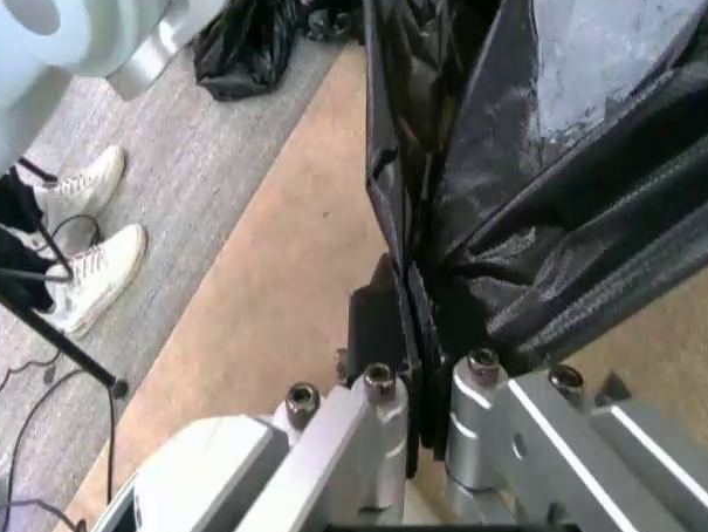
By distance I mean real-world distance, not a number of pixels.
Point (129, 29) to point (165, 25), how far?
0.022 m.
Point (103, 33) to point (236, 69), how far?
0.732 m.
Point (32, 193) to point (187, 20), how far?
1.075 m.
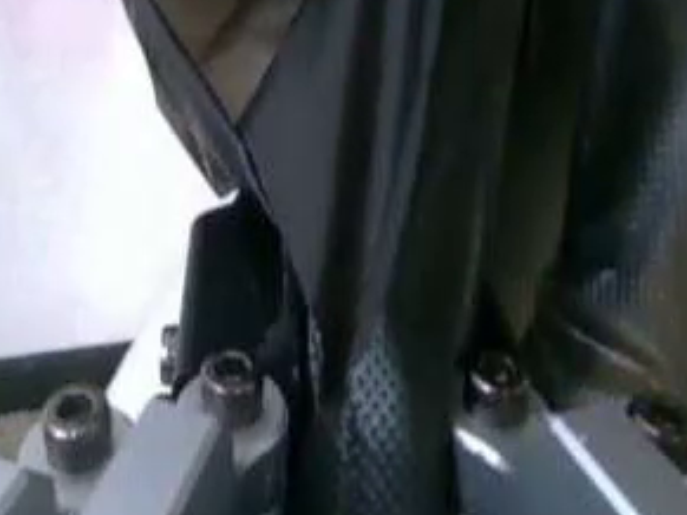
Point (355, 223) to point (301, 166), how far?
0.010 m.
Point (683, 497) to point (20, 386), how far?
0.583 m.
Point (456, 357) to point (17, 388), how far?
0.558 m.
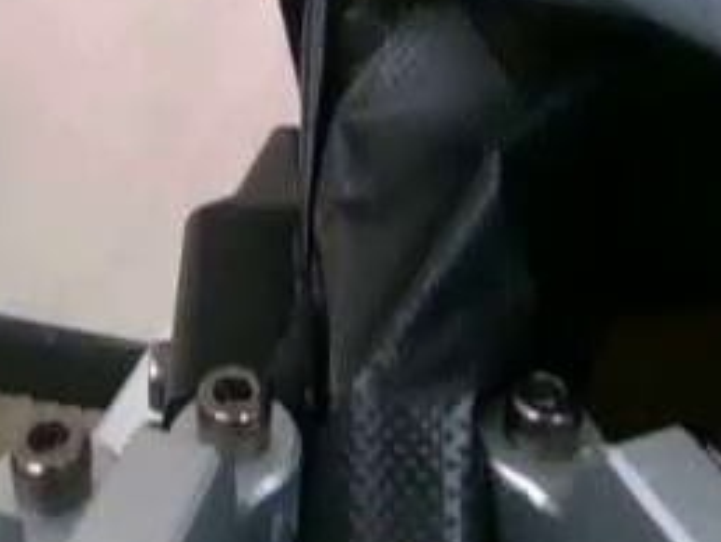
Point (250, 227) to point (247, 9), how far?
0.321 m.
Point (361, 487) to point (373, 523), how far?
0.003 m.
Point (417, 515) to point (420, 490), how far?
0.002 m.
